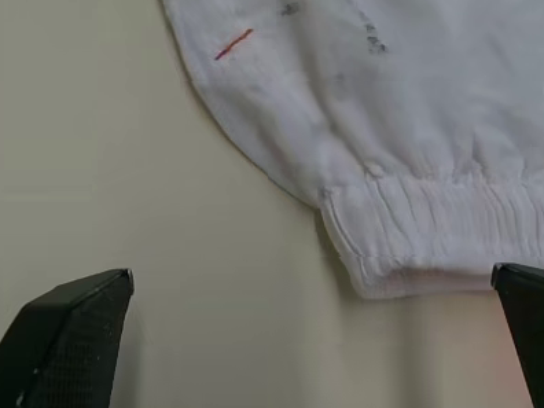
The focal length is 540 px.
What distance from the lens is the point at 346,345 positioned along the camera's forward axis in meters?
0.136

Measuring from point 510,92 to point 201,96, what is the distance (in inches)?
3.33

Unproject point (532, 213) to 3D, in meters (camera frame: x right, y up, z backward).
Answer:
(0.068, -0.003, -0.143)

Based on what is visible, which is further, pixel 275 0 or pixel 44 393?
pixel 275 0

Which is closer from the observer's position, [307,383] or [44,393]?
[44,393]

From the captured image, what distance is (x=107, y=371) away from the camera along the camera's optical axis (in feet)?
0.284

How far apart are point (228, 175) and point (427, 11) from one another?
0.223ft

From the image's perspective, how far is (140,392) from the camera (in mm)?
117

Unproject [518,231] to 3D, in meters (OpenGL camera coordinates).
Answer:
(0.063, -0.007, -0.141)

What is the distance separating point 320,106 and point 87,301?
0.078 meters

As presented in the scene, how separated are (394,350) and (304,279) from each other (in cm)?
3.0

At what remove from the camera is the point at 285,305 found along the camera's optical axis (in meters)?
0.133

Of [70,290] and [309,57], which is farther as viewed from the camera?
[309,57]

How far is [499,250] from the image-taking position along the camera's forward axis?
13.8cm

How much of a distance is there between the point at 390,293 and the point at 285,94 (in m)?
0.055

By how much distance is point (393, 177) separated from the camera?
5.31 inches

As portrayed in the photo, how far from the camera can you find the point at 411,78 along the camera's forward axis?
0.455ft

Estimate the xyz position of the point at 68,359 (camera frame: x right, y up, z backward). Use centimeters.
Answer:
(-2.7, -2.0, -7.0)

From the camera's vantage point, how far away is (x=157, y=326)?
0.397 feet

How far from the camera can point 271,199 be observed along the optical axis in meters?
0.138

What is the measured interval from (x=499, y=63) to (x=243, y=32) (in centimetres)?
7.2
